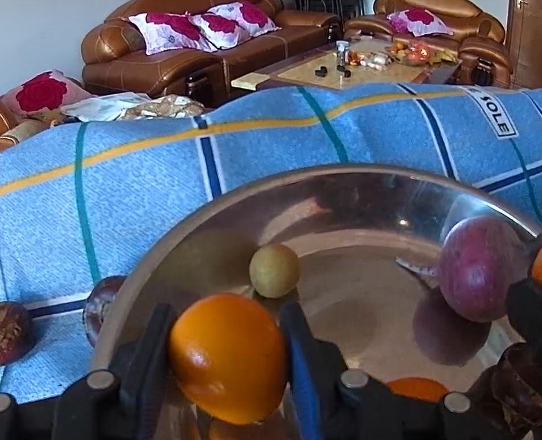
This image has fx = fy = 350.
### Checking: how far is the small yellow-green fruit at pixel (274, 271) from my camera right now? Don't use digits.
seven inches

### What distance is the purple passion fruit at pixel (480, 268) from the camera at? Don't use digits.
six inches

### Say whether the steel bowl at pixel (294, 190) sits closer to the lens than the surface at (189, 70) does. (Y/N)
Y

### Is it the surface at (349, 7) or the surface at (121, 365) that's closer to the camera?
the surface at (121, 365)

### What's the depth of the surface at (457, 339) in this frame? Don't use digits.
six inches

